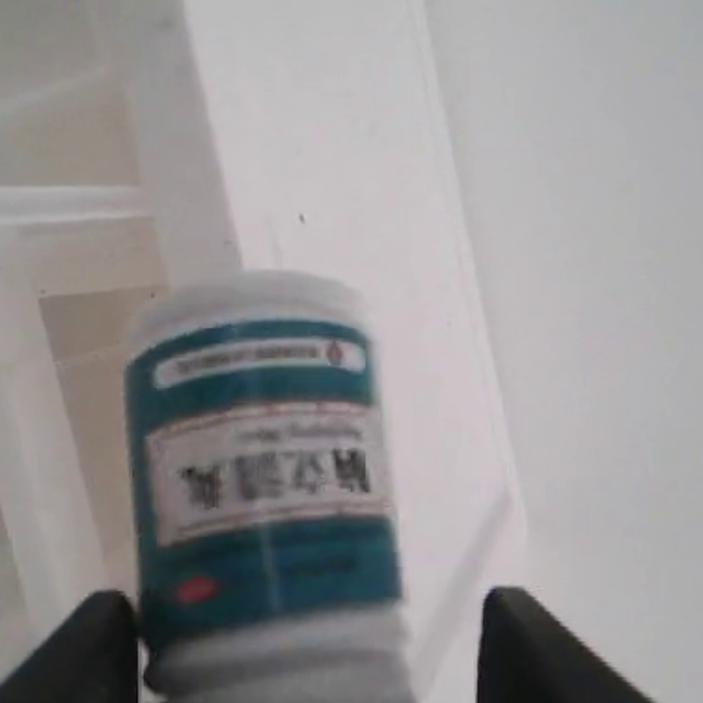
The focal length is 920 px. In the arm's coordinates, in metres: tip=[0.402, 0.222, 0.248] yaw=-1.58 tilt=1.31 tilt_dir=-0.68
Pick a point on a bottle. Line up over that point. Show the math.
Bottle: pixel (267, 571)
Where the gripper would land: (313, 654)
Error right in the image ≈ -0.018 m
Error up in the image ≈ 0.006 m
Image right, in the arm's axes = (cos(yaw), sin(yaw)) = (cos(-1.58), sin(-1.58)) = (-0.009, -1.000)
Image up, in the arm's axes = (-sin(yaw), cos(yaw)) = (1.000, -0.009)
Move = error right * image right + error up * image up = -0.018 * (-0.009, -1.000) + 0.006 * (1.000, -0.009) = (0.006, 0.018) m
New position = tip + move = (0.402, 0.222) + (0.006, 0.018) = (0.408, 0.240) m
Distance to move = sqrt(0.006^2 + 0.018^2) = 0.019 m
Lined up to begin with (within 0.02 m)? 0.019 < 0.02, so yes
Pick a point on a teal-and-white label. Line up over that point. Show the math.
Teal-and-white label: pixel (263, 465)
Where the gripper would land: (313, 654)
Error right in the image ≈ -0.021 m
Error up in the image ≈ 0.018 m
Image right, in the arm's axes = (cos(yaw), sin(yaw)) = (cos(-1.58), sin(-1.58)) = (-0.009, -1.000)
Image up, in the arm's axes = (-sin(yaw), cos(yaw)) = (1.000, -0.009)
Move = error right * image right + error up * image up = -0.021 * (-0.009, -1.000) + 0.018 * (1.000, -0.009) = (0.018, 0.021) m
New position = tip + move = (0.402, 0.222) + (0.018, 0.021) = (0.420, 0.243) m
Distance to move = sqrt(0.018^2 + 0.021^2) = 0.028 m
Lined up to begin with (within 0.02 m)? 0.028 >= 0.02, so no
